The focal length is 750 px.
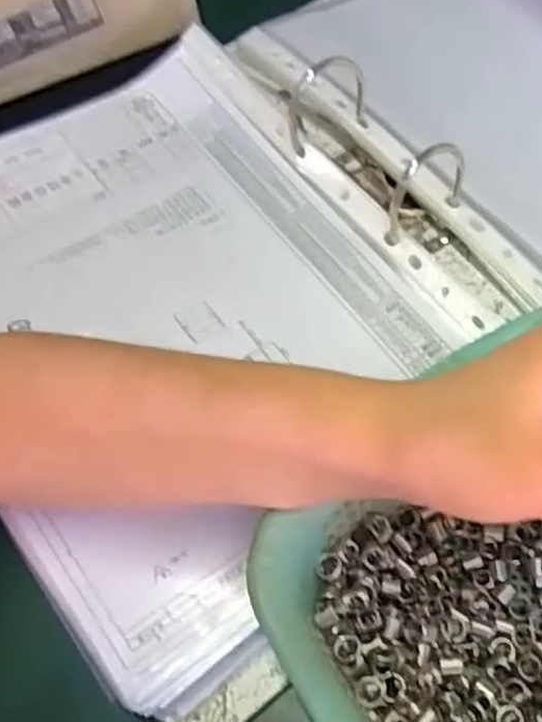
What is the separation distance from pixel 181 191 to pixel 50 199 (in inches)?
2.66

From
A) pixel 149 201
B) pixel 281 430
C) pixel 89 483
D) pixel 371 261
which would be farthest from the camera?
pixel 149 201

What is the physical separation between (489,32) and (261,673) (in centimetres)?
43.1

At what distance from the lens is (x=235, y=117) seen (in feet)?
1.476

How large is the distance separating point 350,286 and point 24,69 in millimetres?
225

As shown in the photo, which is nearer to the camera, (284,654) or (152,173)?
(284,654)

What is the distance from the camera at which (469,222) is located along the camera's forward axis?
0.400m

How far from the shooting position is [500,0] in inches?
20.08

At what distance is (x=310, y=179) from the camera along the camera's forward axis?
1.399ft

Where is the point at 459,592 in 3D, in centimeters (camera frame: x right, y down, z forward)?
(8.0, 9.8, 29.7)

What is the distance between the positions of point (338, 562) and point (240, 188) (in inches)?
9.22

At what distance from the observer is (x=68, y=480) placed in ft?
0.975

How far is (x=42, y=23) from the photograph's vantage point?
0.454 metres

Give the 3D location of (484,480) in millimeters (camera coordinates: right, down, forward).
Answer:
(62, 35, 204)

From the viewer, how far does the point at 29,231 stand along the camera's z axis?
427 millimetres

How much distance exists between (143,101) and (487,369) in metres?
0.319

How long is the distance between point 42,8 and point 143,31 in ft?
0.185

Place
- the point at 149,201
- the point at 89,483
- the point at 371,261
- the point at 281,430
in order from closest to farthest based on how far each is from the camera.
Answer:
the point at 281,430
the point at 89,483
the point at 371,261
the point at 149,201

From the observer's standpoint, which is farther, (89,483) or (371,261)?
(371,261)

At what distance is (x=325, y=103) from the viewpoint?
17.93 inches

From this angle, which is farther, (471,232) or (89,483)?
(471,232)

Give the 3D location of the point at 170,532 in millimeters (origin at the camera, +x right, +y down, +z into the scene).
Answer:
(-40, 75, 326)

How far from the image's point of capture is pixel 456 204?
40.9 cm
